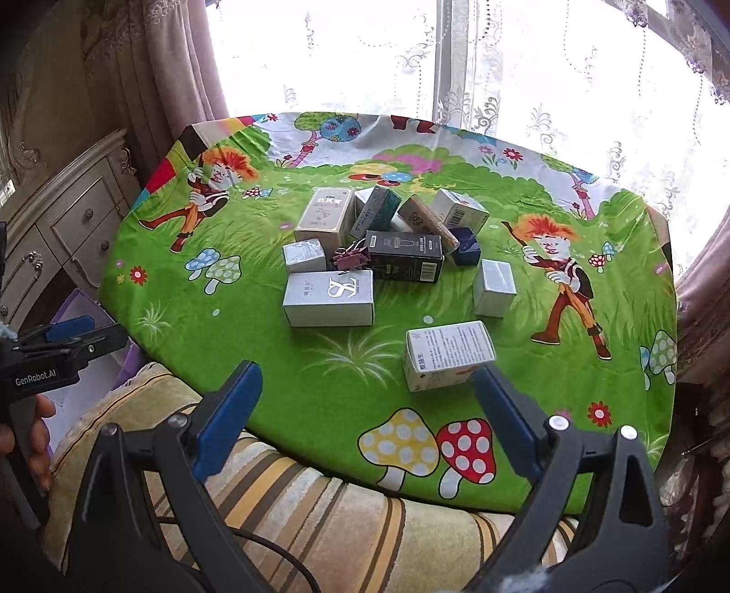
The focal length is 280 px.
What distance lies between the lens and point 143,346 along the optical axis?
25.2cm

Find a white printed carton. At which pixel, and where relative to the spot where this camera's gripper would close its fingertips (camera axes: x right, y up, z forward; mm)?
(450, 354), offset (61, -18, 76)

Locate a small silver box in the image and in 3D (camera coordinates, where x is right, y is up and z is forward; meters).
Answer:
[494,288], at (0.120, -0.005, 0.251)

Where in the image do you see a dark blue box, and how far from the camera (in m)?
(466, 247), 0.315 m

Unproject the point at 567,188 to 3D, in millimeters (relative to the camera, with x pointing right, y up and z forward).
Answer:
(400, 192, 440)

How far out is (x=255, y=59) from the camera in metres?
0.562

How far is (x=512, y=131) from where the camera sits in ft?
1.681

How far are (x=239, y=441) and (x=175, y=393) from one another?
7.7 cm

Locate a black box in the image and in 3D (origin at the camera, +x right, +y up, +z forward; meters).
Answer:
(405, 257), at (0.036, 0.027, 0.285)

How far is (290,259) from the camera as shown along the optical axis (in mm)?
275

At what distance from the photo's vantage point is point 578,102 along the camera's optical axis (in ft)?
1.282

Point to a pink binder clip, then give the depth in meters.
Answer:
(351, 257), 0.272 meters

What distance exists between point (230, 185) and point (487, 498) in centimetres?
60.3

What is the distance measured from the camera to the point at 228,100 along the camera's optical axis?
61.2cm

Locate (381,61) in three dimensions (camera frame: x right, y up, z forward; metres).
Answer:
(0.028, 0.540, 0.526)

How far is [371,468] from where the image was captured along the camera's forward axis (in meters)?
0.183

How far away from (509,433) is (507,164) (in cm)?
55.8

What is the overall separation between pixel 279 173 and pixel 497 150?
459 mm

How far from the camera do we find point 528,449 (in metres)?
0.062

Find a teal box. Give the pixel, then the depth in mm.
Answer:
[377, 212], 318 mm

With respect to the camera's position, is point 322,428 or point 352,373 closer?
point 322,428

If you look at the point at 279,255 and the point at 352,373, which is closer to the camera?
the point at 352,373

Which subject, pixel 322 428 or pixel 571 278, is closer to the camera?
pixel 322 428
